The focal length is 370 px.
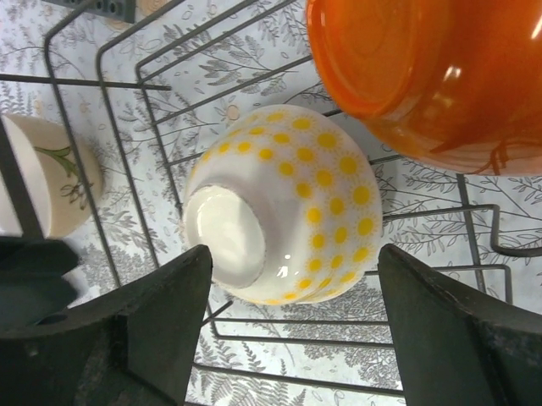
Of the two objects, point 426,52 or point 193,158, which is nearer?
point 426,52

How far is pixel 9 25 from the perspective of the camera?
1.250 ft

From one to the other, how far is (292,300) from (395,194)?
0.275ft

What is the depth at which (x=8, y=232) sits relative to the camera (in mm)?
352

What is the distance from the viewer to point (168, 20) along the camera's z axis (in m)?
0.27

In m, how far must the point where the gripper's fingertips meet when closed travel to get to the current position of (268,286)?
0.03

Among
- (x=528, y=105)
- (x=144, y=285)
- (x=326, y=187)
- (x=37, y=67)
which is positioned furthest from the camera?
(x=37, y=67)

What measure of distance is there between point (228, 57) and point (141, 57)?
8.6cm

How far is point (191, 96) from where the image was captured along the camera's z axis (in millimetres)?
273

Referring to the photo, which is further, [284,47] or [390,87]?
[284,47]

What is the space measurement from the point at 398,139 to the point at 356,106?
1.6 cm

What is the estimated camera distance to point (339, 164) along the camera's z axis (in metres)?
0.17

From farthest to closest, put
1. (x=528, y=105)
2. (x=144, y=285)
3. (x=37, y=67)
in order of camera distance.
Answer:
(x=37, y=67) > (x=144, y=285) > (x=528, y=105)

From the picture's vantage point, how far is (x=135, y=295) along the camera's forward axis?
0.09 meters

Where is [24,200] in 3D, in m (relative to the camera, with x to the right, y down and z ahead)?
(-0.134, -0.001, 0.208)

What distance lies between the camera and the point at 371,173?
0.18m

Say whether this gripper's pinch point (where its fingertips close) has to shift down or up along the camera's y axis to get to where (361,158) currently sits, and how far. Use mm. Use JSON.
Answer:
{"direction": "up", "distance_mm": 42}

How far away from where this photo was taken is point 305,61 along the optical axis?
0.22 metres

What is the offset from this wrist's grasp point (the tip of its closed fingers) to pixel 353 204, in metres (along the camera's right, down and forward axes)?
(0.030, -0.019, 0.024)

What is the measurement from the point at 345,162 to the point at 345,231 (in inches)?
1.31

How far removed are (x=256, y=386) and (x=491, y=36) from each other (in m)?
0.31

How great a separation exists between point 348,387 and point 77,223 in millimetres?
261

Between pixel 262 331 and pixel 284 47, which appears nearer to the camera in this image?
pixel 284 47

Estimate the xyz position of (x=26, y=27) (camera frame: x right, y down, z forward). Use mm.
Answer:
(-233, -168, 366)

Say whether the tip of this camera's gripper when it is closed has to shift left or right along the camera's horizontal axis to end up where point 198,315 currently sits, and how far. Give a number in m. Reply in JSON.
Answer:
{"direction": "left", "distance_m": 0.035}

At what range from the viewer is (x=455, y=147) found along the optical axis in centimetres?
9.6

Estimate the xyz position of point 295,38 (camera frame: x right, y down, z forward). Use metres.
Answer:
(0.015, -0.098, 0.218)
